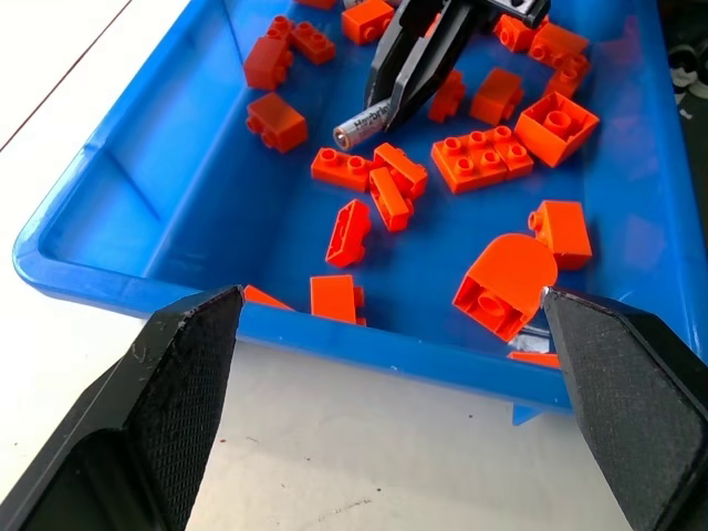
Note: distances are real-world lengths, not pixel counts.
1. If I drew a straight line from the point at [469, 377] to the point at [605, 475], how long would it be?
About 54 millimetres, straight-line.
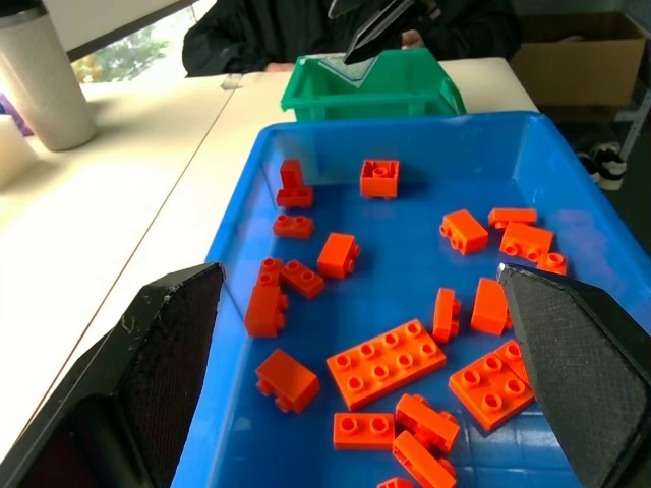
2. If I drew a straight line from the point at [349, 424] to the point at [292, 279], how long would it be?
About 103 millimetres, straight-line.
